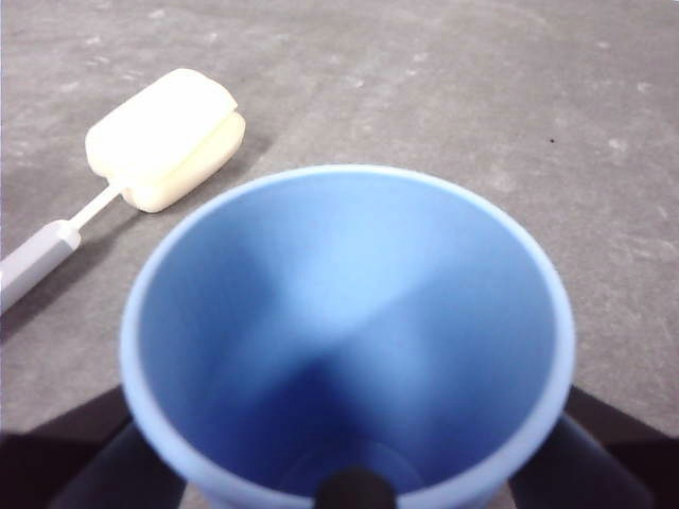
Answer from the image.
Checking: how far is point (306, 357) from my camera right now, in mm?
131 millimeters.
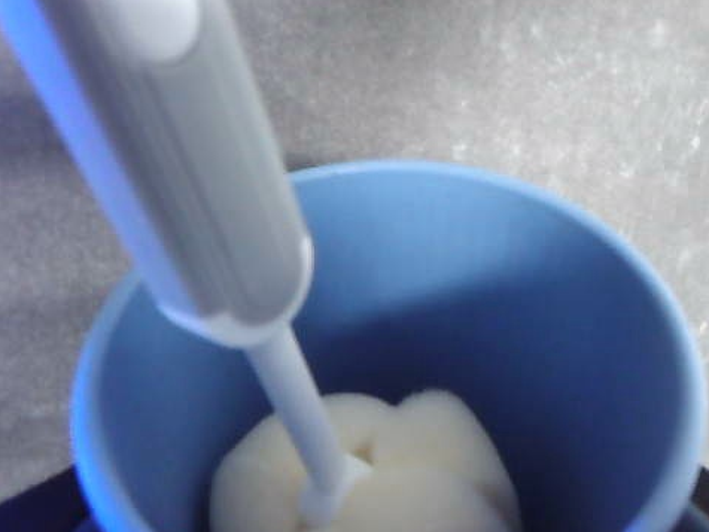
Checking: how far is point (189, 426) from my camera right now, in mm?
102 millimeters.
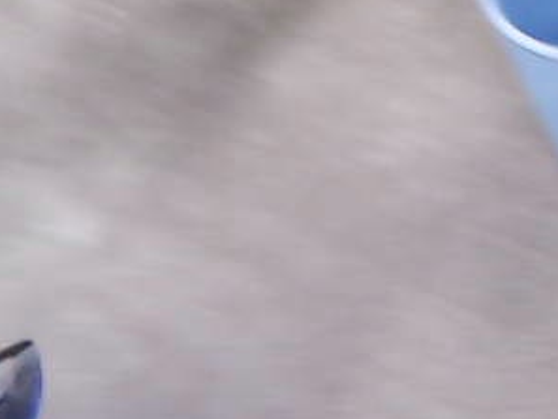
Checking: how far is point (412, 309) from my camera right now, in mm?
341 millimeters.
